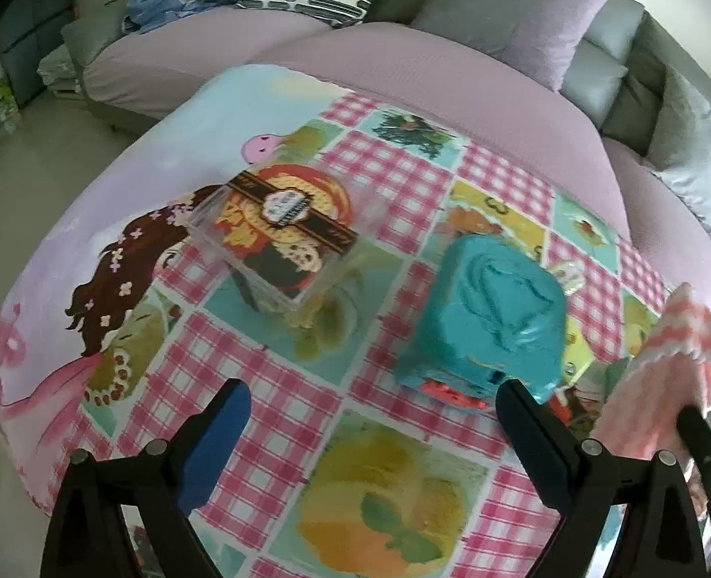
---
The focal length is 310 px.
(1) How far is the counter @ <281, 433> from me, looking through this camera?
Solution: around 0.178 meters
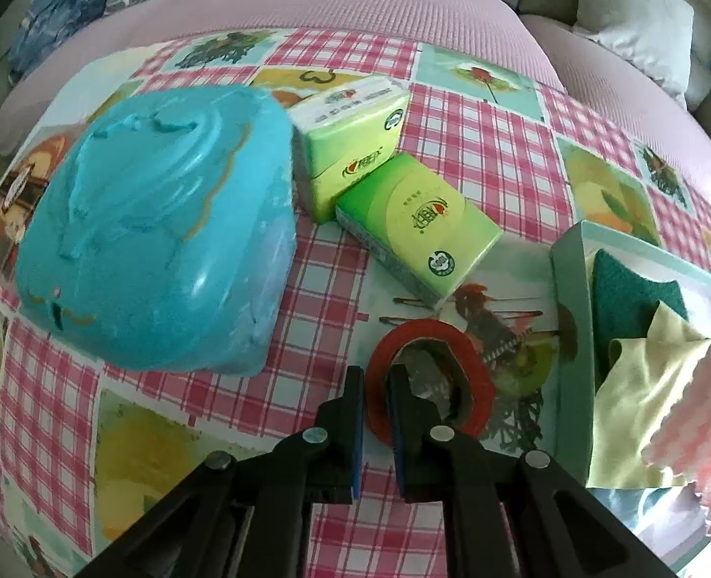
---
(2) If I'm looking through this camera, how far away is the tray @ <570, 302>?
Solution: around 0.127 meters
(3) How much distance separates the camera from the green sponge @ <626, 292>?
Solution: around 0.112 meters
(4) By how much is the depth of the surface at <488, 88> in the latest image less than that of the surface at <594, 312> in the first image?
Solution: 0.046 meters
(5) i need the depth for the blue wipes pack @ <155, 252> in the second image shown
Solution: around 0.050 meters
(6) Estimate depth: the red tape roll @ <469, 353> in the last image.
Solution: around 0.120 meters
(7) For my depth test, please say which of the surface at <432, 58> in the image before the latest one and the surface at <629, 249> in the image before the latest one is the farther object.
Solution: the surface at <432, 58> in the image before the latest one
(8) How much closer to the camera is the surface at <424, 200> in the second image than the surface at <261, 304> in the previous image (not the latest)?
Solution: 0.071 meters
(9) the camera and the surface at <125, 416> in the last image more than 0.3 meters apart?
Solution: nope
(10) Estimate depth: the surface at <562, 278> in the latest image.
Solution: around 0.138 meters
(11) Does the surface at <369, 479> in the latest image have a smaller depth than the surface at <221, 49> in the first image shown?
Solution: yep
